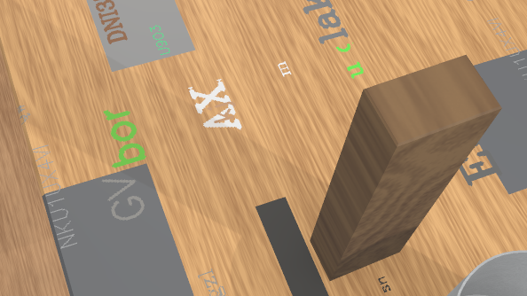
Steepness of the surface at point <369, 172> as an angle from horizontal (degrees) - 90°
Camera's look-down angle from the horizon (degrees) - 60°
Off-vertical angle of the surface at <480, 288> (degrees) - 2°
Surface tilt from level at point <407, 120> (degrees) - 0°
